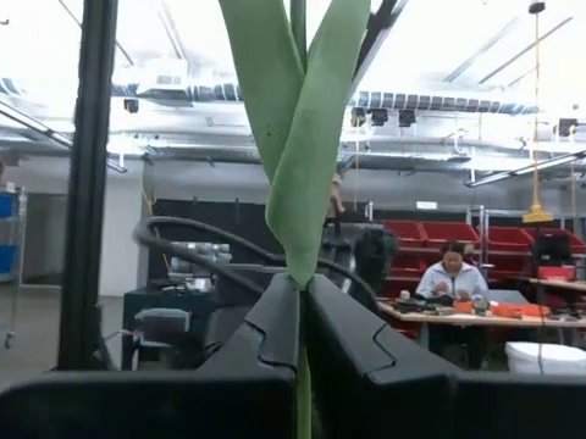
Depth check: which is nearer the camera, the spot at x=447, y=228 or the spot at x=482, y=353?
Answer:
spot at x=482, y=353
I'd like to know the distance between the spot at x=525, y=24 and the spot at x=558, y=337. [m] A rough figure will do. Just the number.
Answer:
2.5
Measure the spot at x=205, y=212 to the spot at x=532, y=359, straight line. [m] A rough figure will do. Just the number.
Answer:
3.4
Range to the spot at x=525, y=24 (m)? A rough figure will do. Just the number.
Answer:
3.3
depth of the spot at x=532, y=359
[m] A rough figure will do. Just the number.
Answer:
2.5
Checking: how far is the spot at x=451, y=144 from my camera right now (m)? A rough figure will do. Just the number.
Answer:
4.7
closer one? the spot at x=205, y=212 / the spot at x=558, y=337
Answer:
spot at x=558, y=337
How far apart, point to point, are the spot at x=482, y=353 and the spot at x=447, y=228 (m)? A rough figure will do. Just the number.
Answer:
1.4
